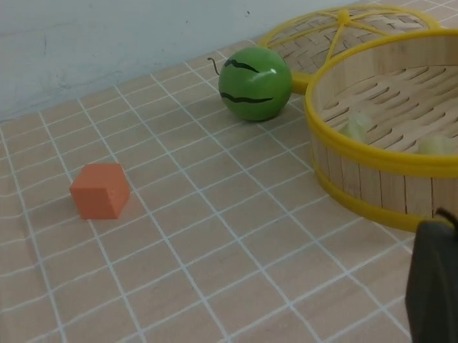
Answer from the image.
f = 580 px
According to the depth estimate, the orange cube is 0.50 m from the camera.
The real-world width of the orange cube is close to 0.05 m.
